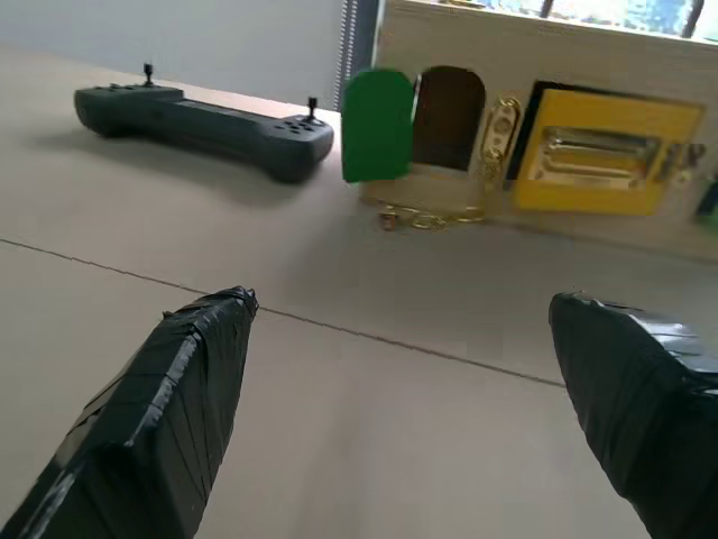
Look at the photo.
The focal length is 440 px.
Of the two, the point at (x=315, y=413) and the point at (x=553, y=104), which is closest to the camera?
Answer: The point at (x=315, y=413)
The wooden box at (x=561, y=147) and the point at (x=596, y=353): which is further from the camera?
Answer: The wooden box at (x=561, y=147)
What distance separates the point at (x=596, y=353) from the wooden box at (x=561, y=147)? Roughly is fine.
Answer: Approximately 21 cm
I'm checking: the point at (x=640, y=79) further than 10 cm from the camera?
Answer: Yes
Camera-to-point at (x=422, y=490) range? Roughly is fine.
Answer: Approximately 14 cm
How far from the camera would you say the point at (x=488, y=212) is? Roughly is fine.
Answer: Approximately 30 cm
